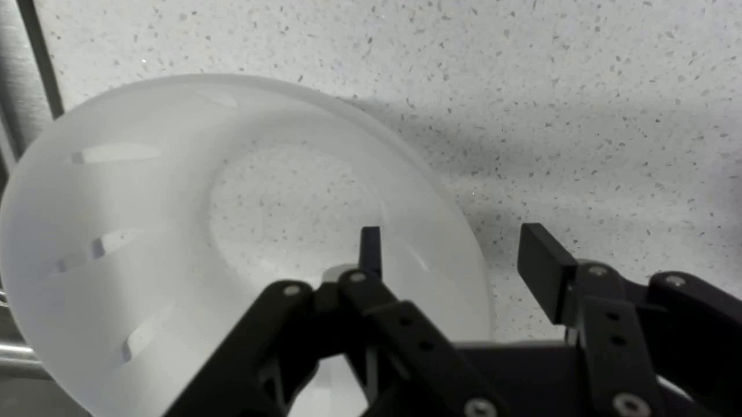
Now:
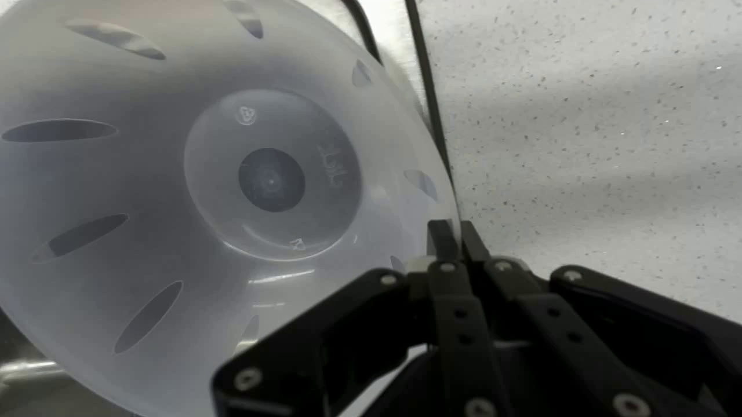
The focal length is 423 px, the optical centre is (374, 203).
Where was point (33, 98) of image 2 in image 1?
out of view
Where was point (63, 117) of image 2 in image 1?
out of view
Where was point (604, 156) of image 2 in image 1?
[270, 236]
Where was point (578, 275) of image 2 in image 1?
on the gripper
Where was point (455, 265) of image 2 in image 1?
on the gripper
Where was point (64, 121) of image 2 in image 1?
out of view
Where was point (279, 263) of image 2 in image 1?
out of view
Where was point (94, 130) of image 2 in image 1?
out of view
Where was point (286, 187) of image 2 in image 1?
out of view
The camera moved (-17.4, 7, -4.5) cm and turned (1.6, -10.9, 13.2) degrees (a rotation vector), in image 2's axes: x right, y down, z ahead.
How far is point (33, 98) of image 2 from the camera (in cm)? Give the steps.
In image 1: out of view, so can't triangulate
Depth by eye ≈ 17.5 cm
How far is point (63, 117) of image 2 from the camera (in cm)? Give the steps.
In image 1: out of view, so can't triangulate
Depth by eye ≈ 18.8 cm
